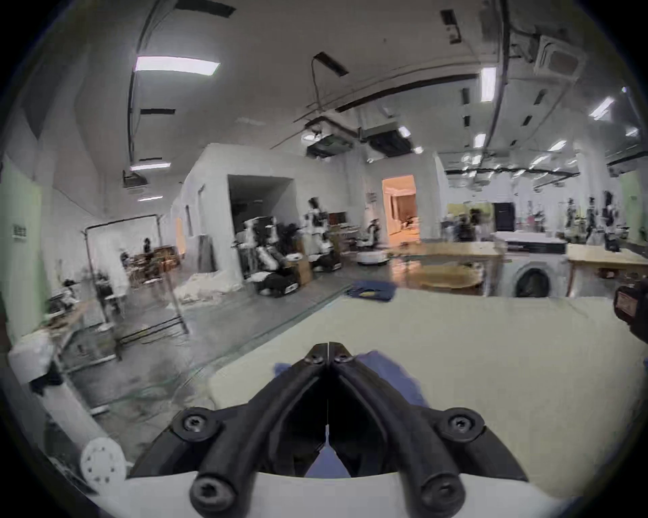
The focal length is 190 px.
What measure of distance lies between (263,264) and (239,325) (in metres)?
1.391

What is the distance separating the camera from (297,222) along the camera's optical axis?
5165 millimetres

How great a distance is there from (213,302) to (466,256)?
3.435m

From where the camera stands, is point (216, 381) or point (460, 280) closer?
point (216, 381)

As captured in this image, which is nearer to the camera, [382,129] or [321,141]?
[382,129]

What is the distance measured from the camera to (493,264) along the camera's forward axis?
4.068 feet

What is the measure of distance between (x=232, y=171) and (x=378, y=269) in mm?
3756

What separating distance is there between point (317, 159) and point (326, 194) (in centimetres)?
135.4

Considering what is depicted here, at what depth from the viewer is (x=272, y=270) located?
2908mm

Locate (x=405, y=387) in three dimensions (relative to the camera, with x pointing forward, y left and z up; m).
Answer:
(0.419, -0.220, -0.348)

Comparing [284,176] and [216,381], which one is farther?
[284,176]

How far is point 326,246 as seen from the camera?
3976 millimetres

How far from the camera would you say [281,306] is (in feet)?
8.201

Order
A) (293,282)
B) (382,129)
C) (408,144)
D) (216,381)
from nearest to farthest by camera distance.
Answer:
(216,381) < (293,282) < (382,129) < (408,144)

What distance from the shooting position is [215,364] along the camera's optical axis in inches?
53.29

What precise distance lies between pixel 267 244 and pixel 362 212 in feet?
13.115

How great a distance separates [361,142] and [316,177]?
185.6cm

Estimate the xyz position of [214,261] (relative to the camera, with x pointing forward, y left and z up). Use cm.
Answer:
(379.4, 240.6, -3.5)

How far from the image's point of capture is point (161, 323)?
207.2cm

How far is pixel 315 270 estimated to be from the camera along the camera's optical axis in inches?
157.29

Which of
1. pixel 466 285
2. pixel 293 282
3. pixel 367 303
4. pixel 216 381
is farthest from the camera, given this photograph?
pixel 293 282

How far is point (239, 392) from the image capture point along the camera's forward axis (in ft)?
1.529

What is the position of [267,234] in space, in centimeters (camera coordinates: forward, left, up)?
(306.7, 93.3, 41.9)
